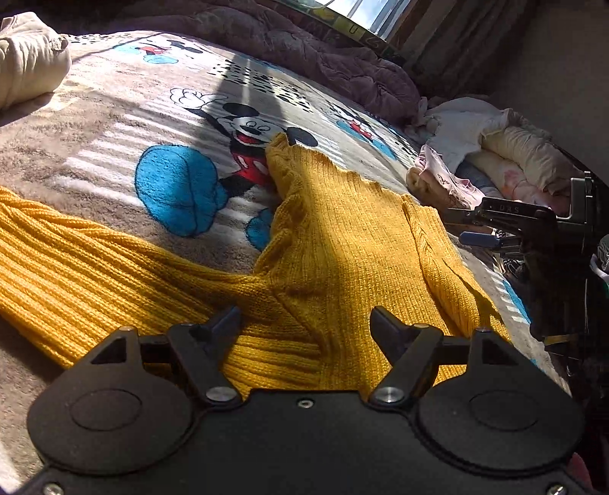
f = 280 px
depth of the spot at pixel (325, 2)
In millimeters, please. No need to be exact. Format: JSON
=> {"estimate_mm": 1111}
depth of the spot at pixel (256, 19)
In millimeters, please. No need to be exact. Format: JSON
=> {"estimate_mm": 1039}
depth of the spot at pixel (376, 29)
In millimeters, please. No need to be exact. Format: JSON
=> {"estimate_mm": 1332}
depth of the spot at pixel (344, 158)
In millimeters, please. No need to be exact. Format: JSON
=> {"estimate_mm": 440}
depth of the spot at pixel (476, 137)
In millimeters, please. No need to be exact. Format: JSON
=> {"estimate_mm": 875}
